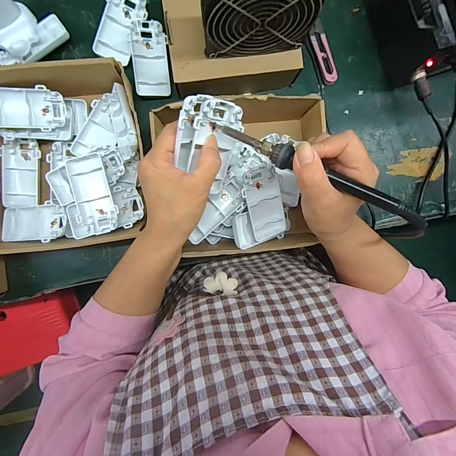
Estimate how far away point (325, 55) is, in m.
0.396
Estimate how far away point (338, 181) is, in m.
0.246
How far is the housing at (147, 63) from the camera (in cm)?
37.6
